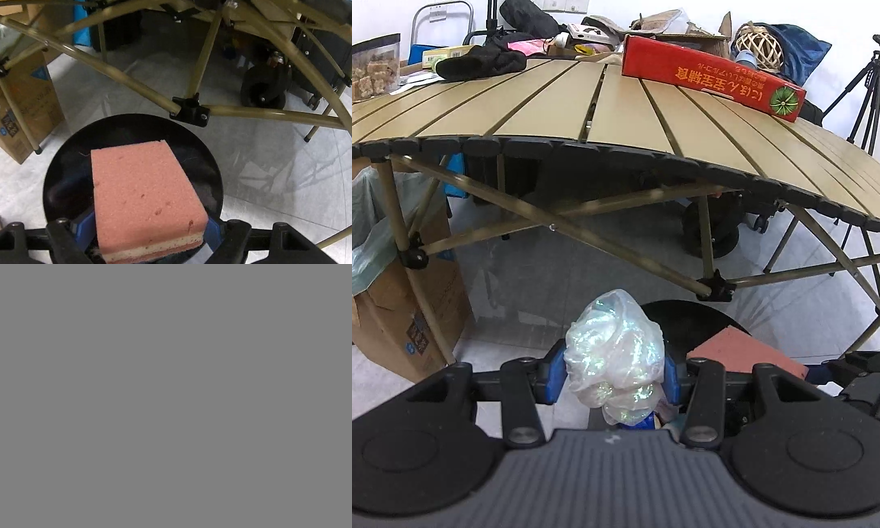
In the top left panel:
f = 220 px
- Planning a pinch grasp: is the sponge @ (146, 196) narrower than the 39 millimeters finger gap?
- no
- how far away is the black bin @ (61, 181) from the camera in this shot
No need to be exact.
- 270 millimeters
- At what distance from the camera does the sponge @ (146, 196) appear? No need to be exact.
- 130 millimeters
